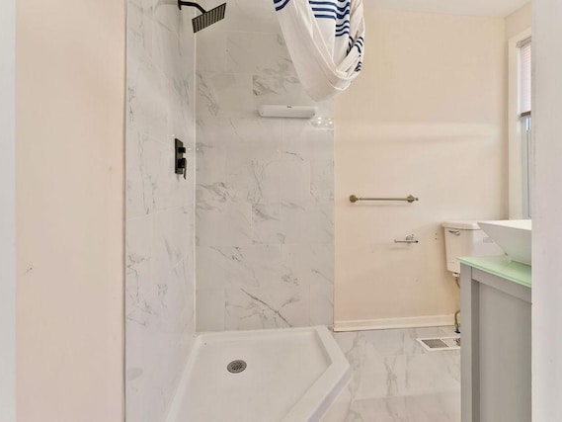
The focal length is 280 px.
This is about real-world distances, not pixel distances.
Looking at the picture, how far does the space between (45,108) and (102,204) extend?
0.81 feet

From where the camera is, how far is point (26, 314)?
1.36 ft

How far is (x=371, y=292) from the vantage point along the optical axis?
7.13 ft

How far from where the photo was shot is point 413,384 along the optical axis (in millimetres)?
1573

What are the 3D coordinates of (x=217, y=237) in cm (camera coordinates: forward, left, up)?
(194, 44, -18)

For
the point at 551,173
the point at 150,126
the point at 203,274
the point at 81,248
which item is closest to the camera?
the point at 551,173

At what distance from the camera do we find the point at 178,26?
1.44m

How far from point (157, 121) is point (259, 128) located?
0.95 m

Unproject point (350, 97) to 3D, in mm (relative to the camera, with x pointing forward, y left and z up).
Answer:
(2140, -526, 865)

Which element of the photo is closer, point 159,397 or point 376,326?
point 159,397

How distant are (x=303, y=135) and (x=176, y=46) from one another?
960 mm

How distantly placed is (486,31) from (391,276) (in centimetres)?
212

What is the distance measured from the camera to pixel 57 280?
0.49 m

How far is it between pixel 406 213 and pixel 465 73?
1233 mm

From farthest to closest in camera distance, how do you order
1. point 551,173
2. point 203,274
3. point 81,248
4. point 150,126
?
point 203,274
point 150,126
point 81,248
point 551,173

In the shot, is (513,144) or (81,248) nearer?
(81,248)

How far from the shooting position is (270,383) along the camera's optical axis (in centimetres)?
150

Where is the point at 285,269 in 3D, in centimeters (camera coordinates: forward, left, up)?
(199, -3, -41)

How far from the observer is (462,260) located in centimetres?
105

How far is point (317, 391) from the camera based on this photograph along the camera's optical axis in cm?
131

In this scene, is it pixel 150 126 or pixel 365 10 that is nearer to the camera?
pixel 150 126

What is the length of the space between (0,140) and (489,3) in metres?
3.01

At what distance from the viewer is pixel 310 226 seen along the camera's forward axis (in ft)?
6.63
